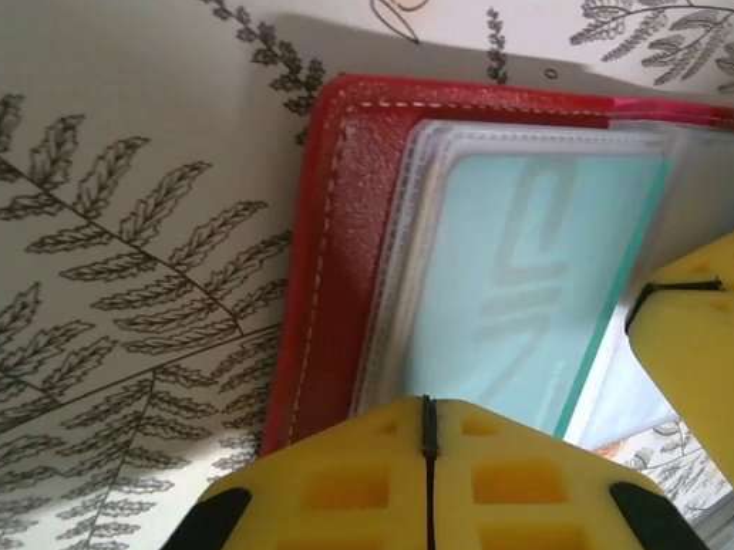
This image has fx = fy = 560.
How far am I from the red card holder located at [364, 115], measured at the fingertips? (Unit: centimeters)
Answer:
5.3 cm
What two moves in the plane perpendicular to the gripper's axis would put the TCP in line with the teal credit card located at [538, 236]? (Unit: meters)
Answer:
right: 0.019 m, up: 0.027 m
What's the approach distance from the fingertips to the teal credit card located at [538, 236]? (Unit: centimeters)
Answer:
1.7 cm
